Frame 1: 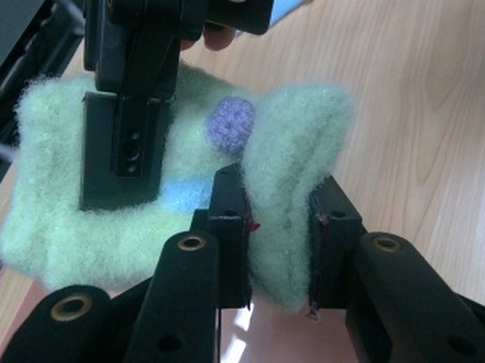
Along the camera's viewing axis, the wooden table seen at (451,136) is 227 mm out.
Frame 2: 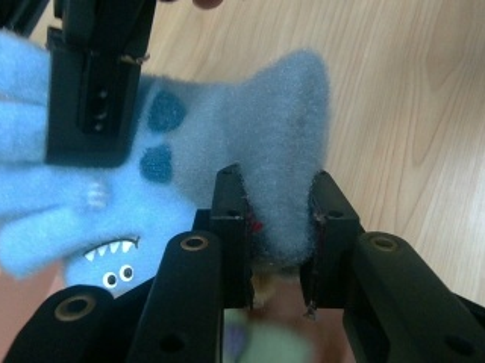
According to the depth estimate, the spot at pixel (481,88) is 219 mm from the camera.
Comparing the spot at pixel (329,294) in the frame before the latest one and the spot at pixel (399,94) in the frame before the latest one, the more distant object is the spot at pixel (399,94) in the frame before the latest one.
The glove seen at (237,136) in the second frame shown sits 95 mm from the camera.
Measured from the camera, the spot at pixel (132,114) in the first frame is 83 mm away.
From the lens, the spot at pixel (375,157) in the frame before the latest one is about 243 mm away.
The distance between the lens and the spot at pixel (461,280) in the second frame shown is 189 mm.
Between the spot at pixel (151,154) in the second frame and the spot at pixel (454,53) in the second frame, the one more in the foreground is the spot at pixel (151,154) in the second frame.
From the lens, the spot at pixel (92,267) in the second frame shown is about 126 mm away.
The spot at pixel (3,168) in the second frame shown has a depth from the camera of 109 mm.
